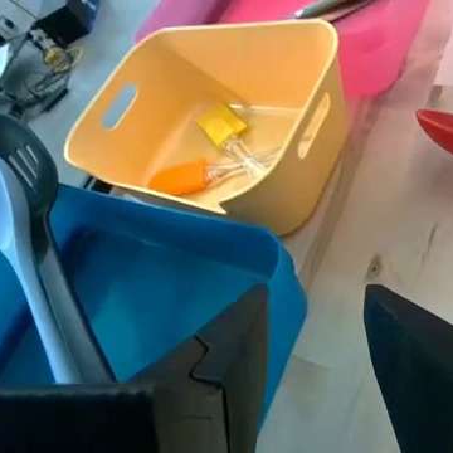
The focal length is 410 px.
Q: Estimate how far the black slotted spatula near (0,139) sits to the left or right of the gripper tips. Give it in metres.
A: left: 0.24 m
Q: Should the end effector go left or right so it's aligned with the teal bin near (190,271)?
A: left
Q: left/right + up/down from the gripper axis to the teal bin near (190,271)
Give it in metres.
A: left: 0.08 m and down: 0.08 m
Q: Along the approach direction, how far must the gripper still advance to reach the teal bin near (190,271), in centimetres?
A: 19 cm
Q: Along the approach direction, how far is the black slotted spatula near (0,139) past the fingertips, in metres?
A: 0.24 m
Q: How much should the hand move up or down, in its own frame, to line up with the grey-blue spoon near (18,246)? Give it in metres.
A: down: 0.05 m
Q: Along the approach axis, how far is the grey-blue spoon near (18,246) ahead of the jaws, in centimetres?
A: 17 cm
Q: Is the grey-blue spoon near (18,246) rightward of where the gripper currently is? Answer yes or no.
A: no
